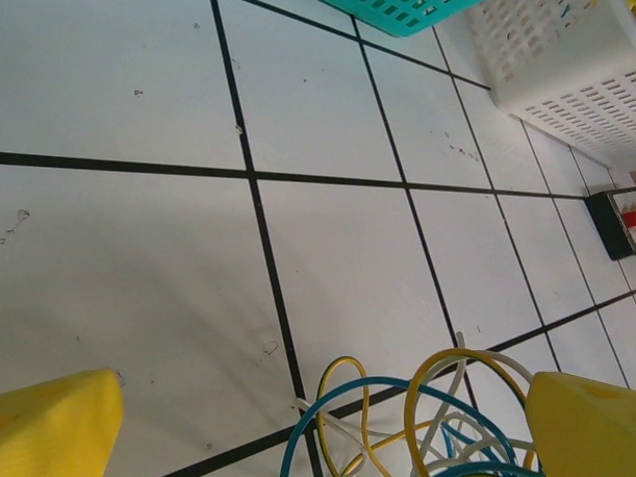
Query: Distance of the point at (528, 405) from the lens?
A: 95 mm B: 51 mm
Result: A
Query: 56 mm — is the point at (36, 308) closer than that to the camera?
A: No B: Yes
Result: A
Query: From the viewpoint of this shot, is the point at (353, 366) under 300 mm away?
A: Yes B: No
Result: A
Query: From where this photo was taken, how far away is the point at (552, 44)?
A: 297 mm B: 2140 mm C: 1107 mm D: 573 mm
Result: A
